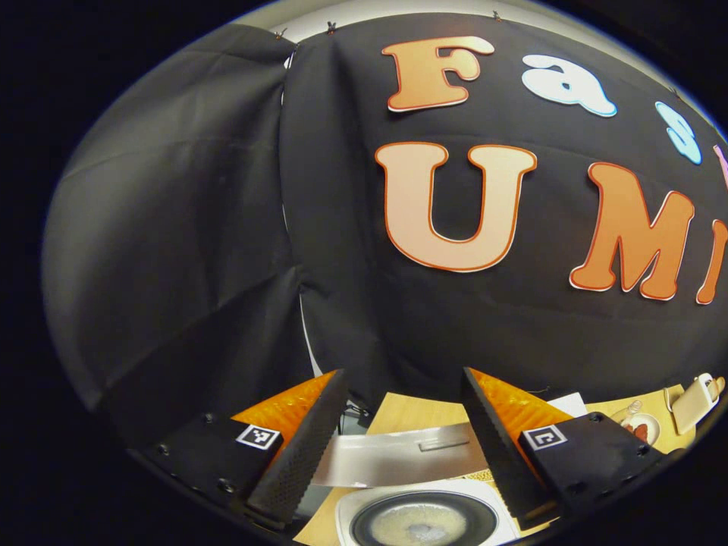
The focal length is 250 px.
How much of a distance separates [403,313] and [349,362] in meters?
0.34

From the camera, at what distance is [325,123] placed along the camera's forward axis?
511mm

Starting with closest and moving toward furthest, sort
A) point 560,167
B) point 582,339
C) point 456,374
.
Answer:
point 560,167, point 582,339, point 456,374

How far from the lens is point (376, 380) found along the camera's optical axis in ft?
2.74

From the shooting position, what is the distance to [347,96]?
469mm

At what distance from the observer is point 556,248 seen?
0.36m

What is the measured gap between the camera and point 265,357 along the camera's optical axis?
1.978ft

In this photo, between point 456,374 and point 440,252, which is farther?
point 456,374

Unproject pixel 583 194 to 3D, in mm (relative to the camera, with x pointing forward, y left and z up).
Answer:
(296, -409, 178)

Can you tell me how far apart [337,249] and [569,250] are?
0.55m

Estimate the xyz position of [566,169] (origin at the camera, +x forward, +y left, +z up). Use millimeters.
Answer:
(299, -370, 232)

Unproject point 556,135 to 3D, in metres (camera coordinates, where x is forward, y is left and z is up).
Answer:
(0.282, -0.353, 0.313)

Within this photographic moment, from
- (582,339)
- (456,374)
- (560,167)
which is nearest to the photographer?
(560,167)

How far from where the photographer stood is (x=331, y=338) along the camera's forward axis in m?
0.78

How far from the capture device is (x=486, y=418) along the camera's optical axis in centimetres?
8.3

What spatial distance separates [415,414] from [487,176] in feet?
2.13

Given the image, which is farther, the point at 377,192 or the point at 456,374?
the point at 456,374

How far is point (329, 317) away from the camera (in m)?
0.75

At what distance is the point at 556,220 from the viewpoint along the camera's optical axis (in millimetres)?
345

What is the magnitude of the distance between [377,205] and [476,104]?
34.6 centimetres

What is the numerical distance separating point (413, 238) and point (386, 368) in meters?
0.56

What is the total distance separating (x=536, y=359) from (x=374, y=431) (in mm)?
452

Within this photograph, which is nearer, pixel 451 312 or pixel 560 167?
pixel 560 167
